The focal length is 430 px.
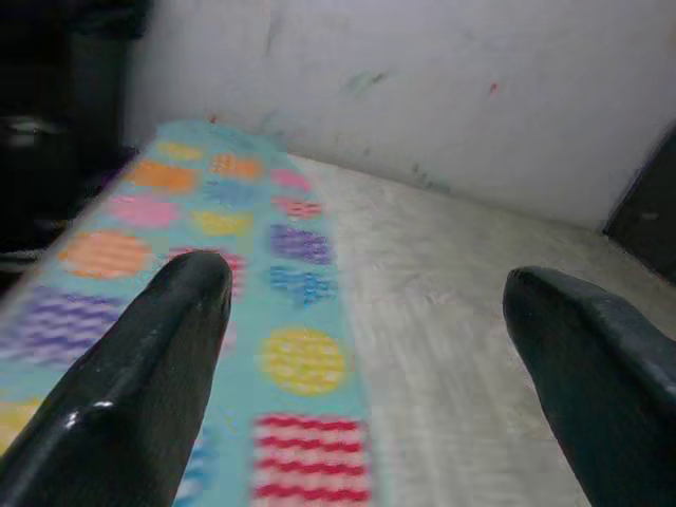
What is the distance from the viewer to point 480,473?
21.96 inches

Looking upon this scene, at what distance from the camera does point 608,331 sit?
0.231 feet

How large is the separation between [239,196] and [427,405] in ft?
2.120

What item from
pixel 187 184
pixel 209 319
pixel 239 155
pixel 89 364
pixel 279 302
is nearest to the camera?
pixel 89 364

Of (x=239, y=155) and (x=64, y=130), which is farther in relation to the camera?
(x=239, y=155)

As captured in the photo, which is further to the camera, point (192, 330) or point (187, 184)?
point (187, 184)

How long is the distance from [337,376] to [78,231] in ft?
1.637

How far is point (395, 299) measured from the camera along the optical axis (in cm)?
85.8

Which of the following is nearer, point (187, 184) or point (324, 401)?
point (324, 401)

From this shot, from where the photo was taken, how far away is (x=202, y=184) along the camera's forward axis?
3.323ft

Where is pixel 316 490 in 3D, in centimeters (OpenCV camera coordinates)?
(-2.9, 26.2, 47.3)

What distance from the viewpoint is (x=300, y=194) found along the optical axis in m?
1.146

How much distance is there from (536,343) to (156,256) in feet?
2.432

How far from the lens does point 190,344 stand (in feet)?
0.249

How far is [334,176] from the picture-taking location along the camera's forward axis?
137.2cm

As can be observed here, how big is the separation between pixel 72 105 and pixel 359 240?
2.446ft

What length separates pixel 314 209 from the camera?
109.8 cm

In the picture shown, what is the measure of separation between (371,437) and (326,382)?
9.8 centimetres

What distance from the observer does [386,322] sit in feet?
2.558

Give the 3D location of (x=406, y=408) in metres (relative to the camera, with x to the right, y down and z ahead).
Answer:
(0.091, 0.222, 0.617)

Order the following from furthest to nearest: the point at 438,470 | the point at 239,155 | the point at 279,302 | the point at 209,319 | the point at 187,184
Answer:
the point at 239,155, the point at 187,184, the point at 279,302, the point at 438,470, the point at 209,319

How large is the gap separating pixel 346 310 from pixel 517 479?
14.27 inches

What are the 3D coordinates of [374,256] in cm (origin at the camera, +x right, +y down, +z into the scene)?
(7.2, 0.6, 98.6)
